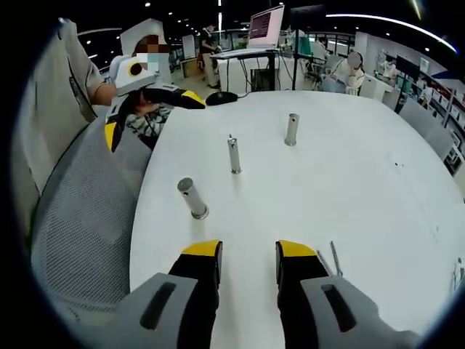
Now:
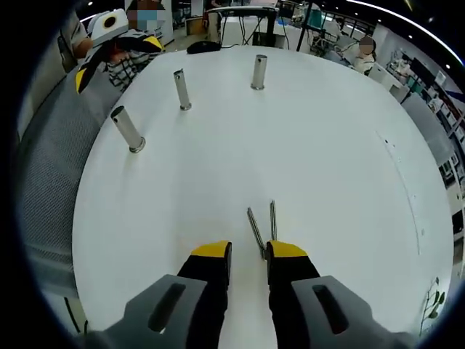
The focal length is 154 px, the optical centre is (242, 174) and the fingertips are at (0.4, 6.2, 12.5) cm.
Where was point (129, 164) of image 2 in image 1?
[197, 231]
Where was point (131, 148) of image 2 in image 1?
[195, 215]
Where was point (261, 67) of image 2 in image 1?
[295, 125]
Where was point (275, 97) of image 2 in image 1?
[308, 150]
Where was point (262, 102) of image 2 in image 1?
[298, 156]
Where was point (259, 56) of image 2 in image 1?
[292, 115]
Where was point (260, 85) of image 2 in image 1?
[293, 141]
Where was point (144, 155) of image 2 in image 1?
[209, 221]
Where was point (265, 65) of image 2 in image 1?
[297, 122]
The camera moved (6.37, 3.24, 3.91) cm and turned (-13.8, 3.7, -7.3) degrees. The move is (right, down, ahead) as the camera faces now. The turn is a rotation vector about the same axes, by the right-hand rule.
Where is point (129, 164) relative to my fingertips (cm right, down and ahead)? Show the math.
In image 1: (197, 231)
Lens distortion: too large to triangulate
Estimated depth ≈ 15.6 cm
Right of the camera ≈ -14.3 cm
Down from the camera ≈ -1.3 cm
From the fingertips = (right, down, depth) - fingertips = (-14.3, -1.3, 15.6) - (0.4, 6.2, 12.5) = (-14.7, -7.5, 3.1) cm
Between the fingers? no
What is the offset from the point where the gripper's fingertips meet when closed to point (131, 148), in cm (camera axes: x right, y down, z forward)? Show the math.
In image 1: (195, 215)
Lens distortion: too large to triangulate
Estimated depth ≈ 16.0 cm
Right of the camera ≈ -14.4 cm
Down from the camera ≈ -3.4 cm
From the fingertips = (right, down, depth) - fingertips = (-14.4, -3.4, 16.0) - (0.4, 6.2, 12.5) = (-14.8, -9.6, 3.5) cm
Between the fingers? no
